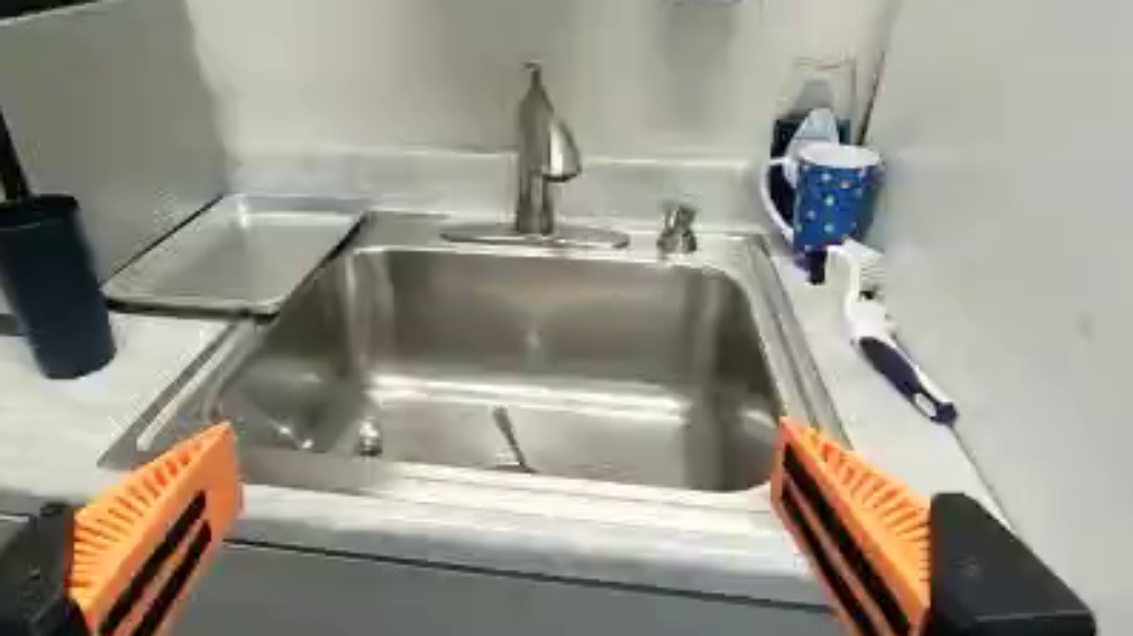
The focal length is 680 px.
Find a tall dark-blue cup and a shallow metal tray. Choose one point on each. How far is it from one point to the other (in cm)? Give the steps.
Tall dark-blue cup: pixel (49, 289), depth ≈ 61.7 cm
Shallow metal tray: pixel (241, 260), depth ≈ 89.0 cm
Offset in the image plane ≈ 8.1 cm
Depth offset = 89.0 − 61.7 = 27.3 cm
Straight-line distance = √(offset in the image plane² + depth offset²) = √(8.1² + 27.3²) = 28.5 cm
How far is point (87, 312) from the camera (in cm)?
65.3
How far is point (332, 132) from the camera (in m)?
1.02
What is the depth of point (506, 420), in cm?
91.7
